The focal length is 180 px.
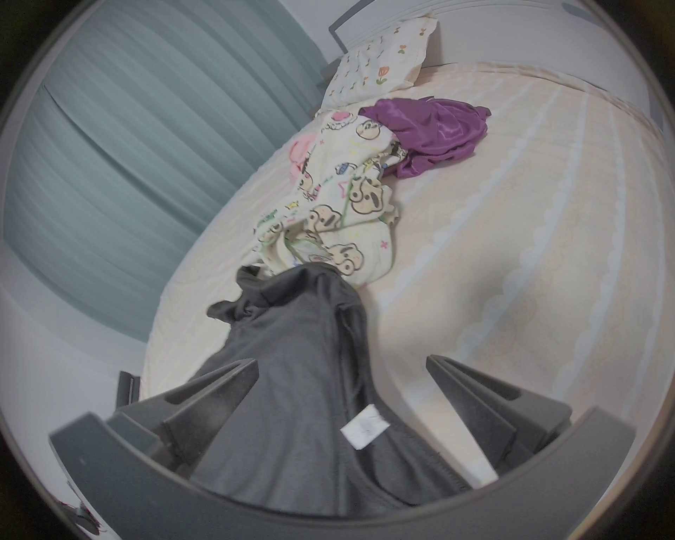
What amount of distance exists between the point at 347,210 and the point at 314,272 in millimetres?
70

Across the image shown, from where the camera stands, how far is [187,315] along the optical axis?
1.483 feet

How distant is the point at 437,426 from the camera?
9.4cm

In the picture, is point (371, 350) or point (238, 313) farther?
point (238, 313)

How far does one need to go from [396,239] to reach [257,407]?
0.814ft

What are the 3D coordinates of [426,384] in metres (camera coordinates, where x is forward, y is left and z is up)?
(0.114, -0.068, -0.085)

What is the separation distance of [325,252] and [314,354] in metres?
0.104

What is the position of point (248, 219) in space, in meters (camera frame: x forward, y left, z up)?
(0.509, 0.269, 0.154)

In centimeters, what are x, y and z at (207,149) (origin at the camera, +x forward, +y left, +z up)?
(94.6, 88.8, 82.8)

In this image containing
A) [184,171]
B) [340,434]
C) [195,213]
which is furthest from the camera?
[195,213]

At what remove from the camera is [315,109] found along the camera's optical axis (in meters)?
1.073

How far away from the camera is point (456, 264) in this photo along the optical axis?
0.144m

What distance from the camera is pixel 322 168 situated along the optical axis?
0.822 feet

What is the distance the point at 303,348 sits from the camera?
17.7cm

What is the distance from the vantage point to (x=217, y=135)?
0.921 metres

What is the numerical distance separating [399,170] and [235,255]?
0.407 meters

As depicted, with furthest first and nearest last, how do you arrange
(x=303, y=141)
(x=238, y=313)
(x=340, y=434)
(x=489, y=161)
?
1. (x=303, y=141)
2. (x=238, y=313)
3. (x=489, y=161)
4. (x=340, y=434)

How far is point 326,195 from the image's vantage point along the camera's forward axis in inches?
7.27

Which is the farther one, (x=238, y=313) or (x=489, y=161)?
(x=238, y=313)

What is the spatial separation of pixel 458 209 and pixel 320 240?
15.3 cm

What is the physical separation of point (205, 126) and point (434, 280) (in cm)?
153.1

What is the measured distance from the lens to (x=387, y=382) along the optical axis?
130 mm

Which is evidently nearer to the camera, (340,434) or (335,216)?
(340,434)
